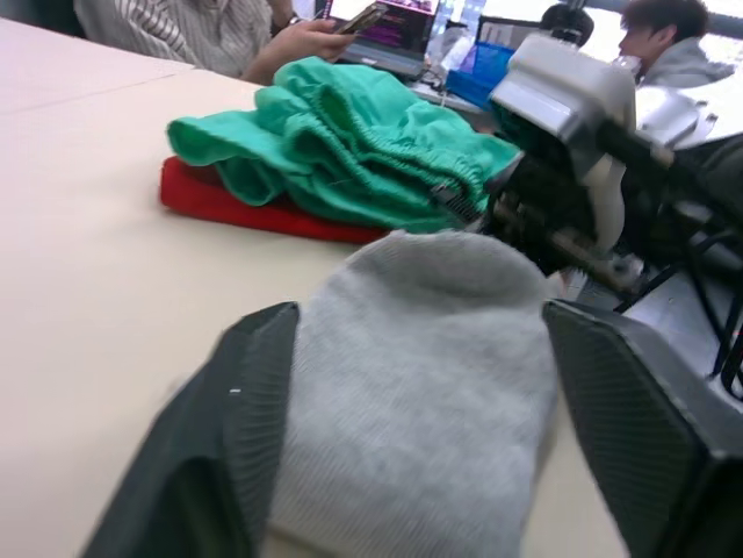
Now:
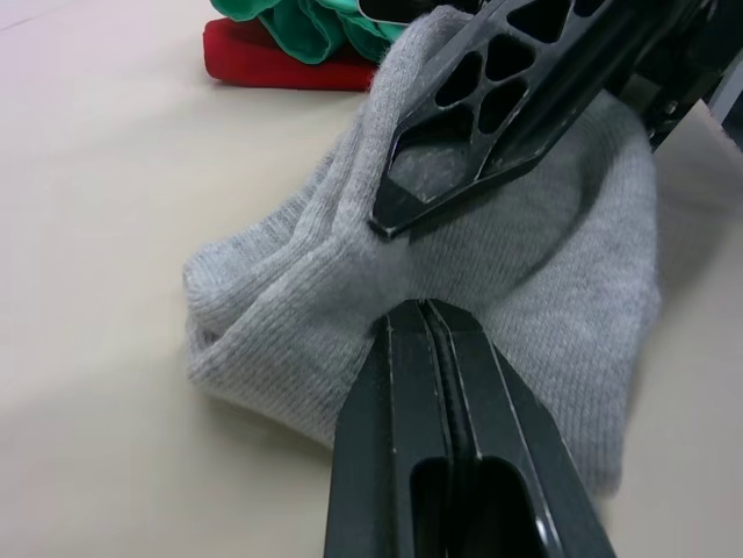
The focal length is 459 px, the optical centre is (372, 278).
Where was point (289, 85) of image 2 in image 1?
[232, 221]
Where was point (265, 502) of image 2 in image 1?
out of view
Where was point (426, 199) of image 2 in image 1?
moved
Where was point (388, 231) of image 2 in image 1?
moved
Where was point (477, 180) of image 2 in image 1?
moved
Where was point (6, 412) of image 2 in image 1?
out of view
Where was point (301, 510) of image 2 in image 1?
out of view
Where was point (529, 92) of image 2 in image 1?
moved
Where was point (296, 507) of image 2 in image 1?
out of view
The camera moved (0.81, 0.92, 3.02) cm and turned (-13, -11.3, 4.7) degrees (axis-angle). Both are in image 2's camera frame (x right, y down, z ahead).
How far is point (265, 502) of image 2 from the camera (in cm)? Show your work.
Match in image 1: out of view, so can't triangulate
Depth by eye ~ 8.2 cm
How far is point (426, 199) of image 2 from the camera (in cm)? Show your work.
Match in image 1: it moved, so can't triangulate
Depth by eye ~ 9.2 cm
